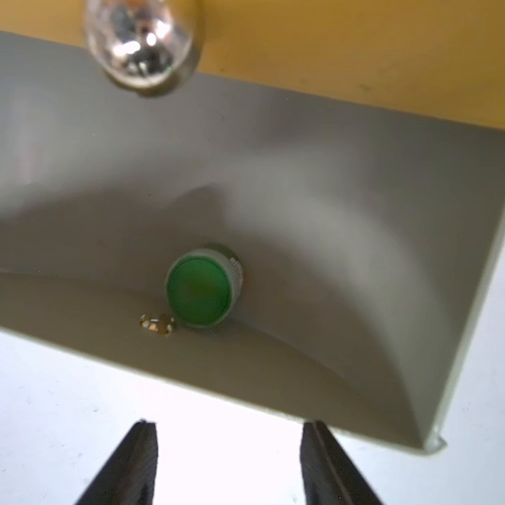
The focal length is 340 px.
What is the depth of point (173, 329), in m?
0.16
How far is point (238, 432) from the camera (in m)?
0.22
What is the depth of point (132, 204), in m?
0.19
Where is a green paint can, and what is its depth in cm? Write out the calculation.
Location: (205, 275)
Opposite edges: (193, 249), (218, 323)
Span in the image = √((218 - 193)² + (323 - 249)²) = 78 px
Physical span ≈ 3.3 cm
Distance = focal length × physical span / span in the image = 340 × 3.3 / 78 = 14.4 cm
